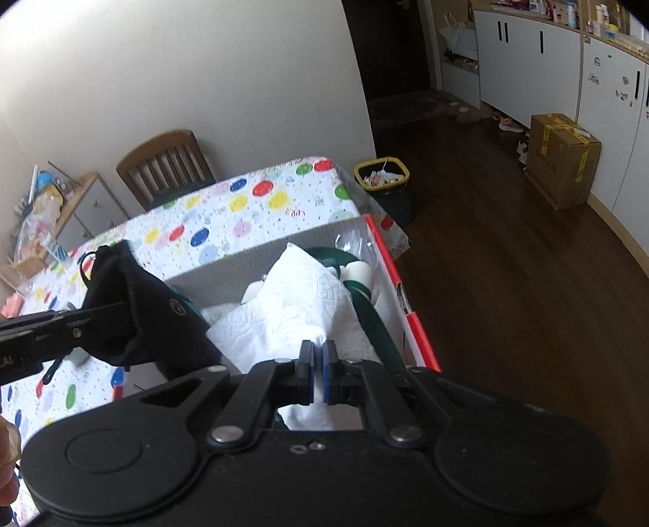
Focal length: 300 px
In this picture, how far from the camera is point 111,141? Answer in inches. 40.9
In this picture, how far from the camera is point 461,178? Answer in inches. 62.1
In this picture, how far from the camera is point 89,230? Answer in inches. 40.4
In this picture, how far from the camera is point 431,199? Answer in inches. 59.9
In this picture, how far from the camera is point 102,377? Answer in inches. 14.7
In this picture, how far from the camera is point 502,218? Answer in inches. 51.8
